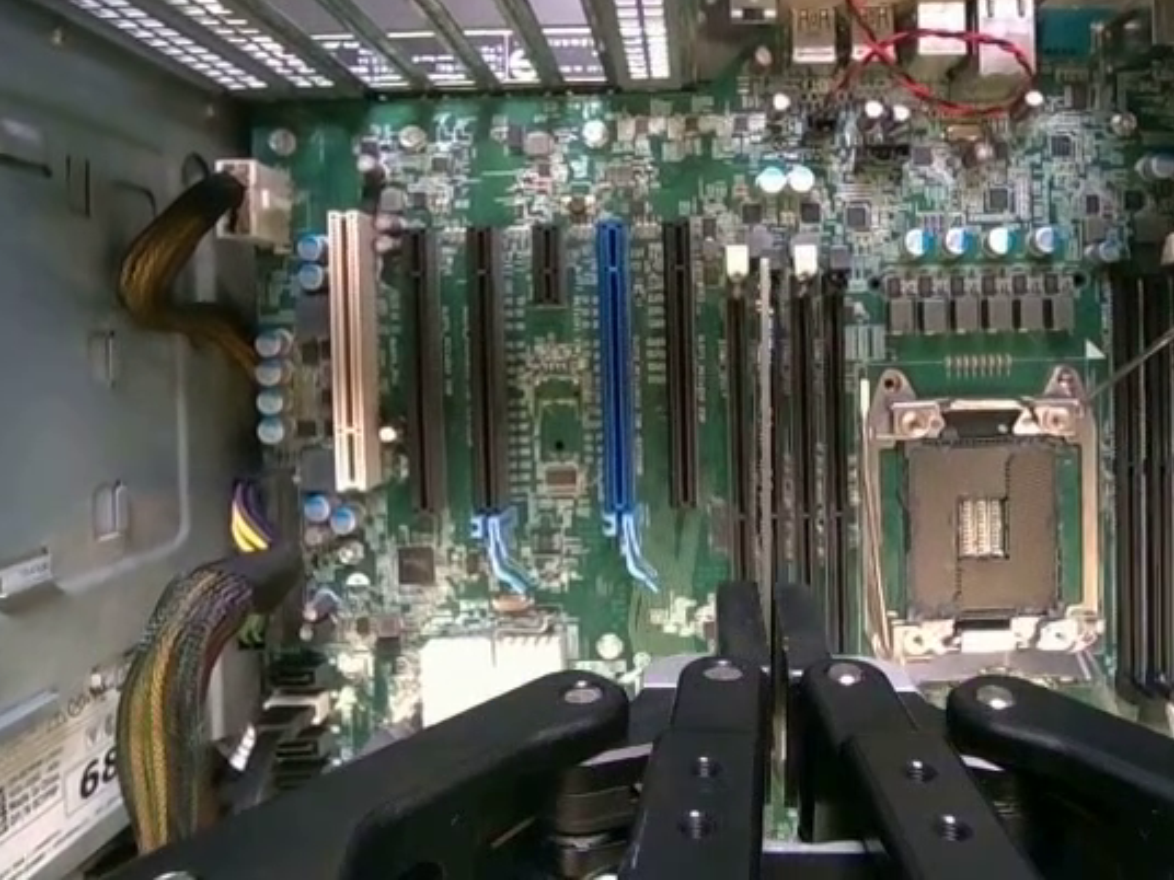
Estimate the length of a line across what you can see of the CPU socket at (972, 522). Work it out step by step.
Real span ~ 7.4 cm
Endpoints: (868, 522), (1096, 522)
Span in pixels = 1096 - 868 = 228 px
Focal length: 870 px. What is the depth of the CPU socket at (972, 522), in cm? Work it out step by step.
Depth = focal length * real span / span in pixels = 870 * 7.4 / 228 = 28.2 cm
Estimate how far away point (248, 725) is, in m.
0.267
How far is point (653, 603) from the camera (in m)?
0.274
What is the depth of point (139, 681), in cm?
19.0
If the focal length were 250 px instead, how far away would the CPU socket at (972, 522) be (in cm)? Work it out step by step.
Depth = focal length * real span / span in pixels = 250 * 7.4 / 228 = 8.1 cm
